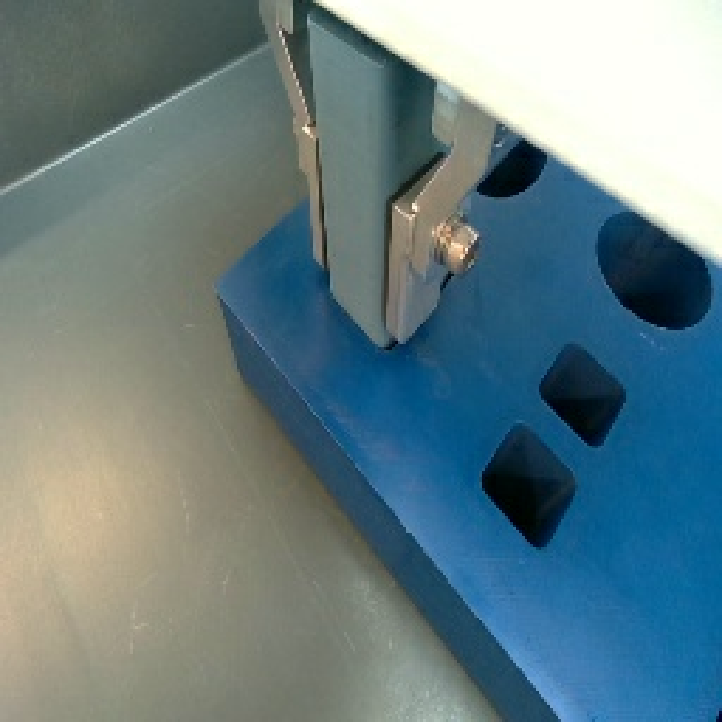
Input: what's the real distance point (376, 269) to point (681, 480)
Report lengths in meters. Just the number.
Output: 0.109
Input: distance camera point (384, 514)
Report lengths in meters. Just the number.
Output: 0.141
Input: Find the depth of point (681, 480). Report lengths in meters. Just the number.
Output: 0.138
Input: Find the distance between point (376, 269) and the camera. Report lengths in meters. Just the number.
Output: 0.129
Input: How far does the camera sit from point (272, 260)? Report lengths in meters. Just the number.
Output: 0.164
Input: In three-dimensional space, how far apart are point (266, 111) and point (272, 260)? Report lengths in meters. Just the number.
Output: 0.138
